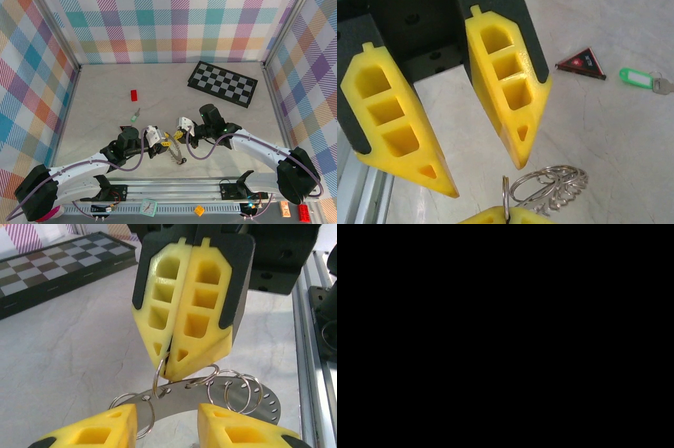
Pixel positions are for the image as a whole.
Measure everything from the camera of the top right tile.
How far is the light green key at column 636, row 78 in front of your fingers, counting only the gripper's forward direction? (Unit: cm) 25.4
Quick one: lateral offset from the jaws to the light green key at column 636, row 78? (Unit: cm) 17.0 to the right
